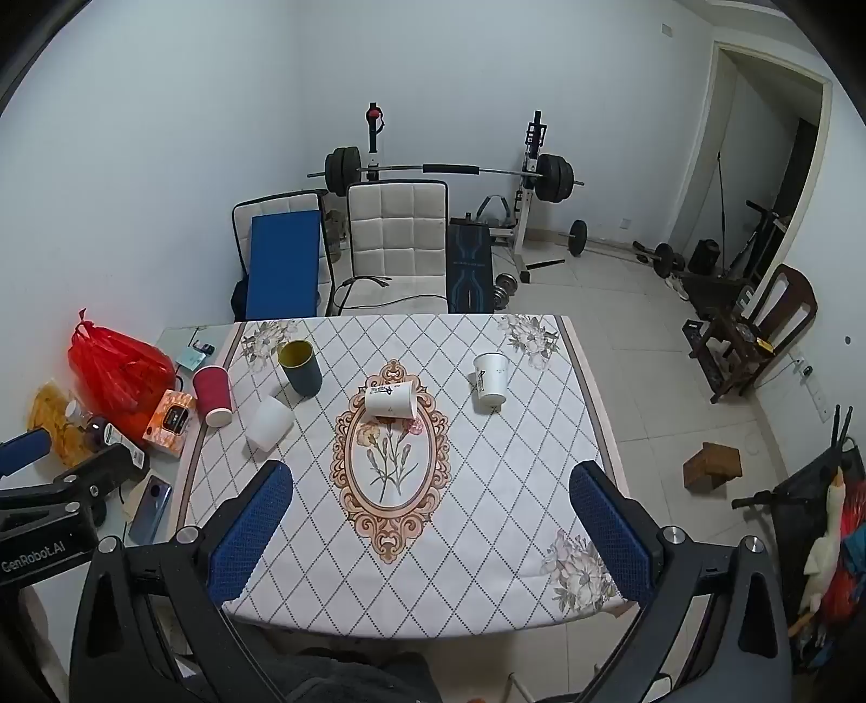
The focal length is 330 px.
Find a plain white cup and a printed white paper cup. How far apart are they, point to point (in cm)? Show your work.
Plain white cup: pixel (268, 423), depth ≈ 54.4 cm
Printed white paper cup: pixel (390, 400), depth ≈ 58.4 cm
Difference across the image ≈ 22.5 cm
Depth difference = 58.4 - 54.4 = 4.0 cm
Distance = √(difference across the image² + depth difference²) = √(22.5² + 4.0²) = 22.9 cm
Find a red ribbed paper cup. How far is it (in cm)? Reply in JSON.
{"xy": [212, 396], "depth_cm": 56.7}
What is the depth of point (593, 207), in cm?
226.3
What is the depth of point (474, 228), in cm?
206.7
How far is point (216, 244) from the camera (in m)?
1.035
